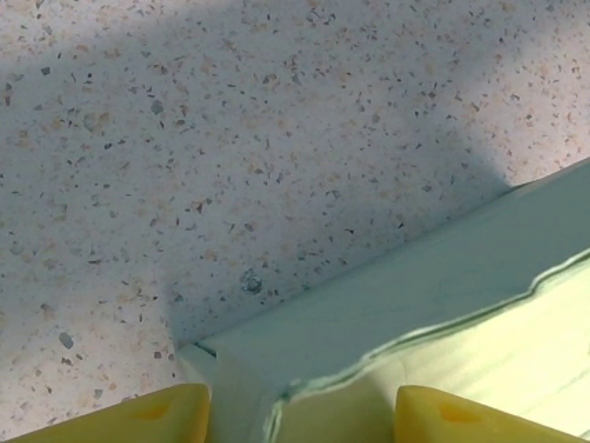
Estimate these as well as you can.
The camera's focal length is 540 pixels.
The distance between the camera and the spot at pixel <79, 140> comes out to 18.4cm.
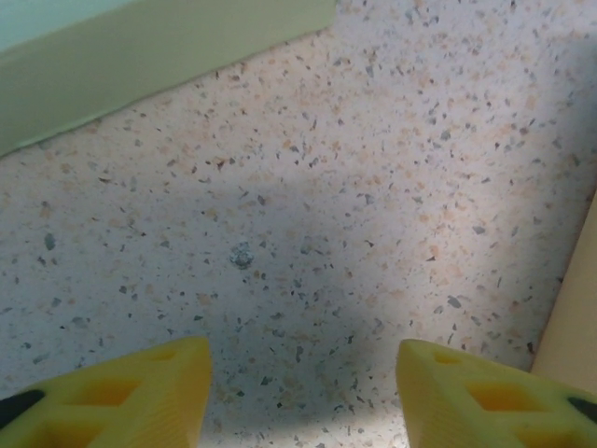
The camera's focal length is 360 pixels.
The distance between the camera and the spot at pixel <494, 70> comes out to 13.3cm.
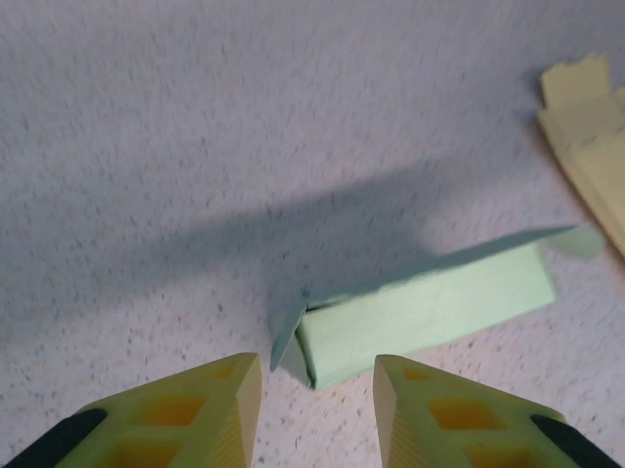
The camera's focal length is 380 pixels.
The distance between the camera and the spot at pixel <269, 120> comes out to 33.9cm.
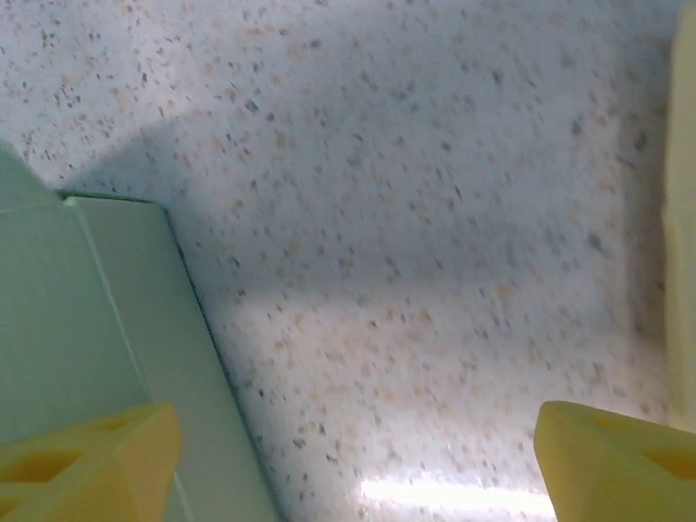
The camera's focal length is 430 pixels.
The distance between the camera and the spot at pixel <533, 79> comes out to 11.6cm.
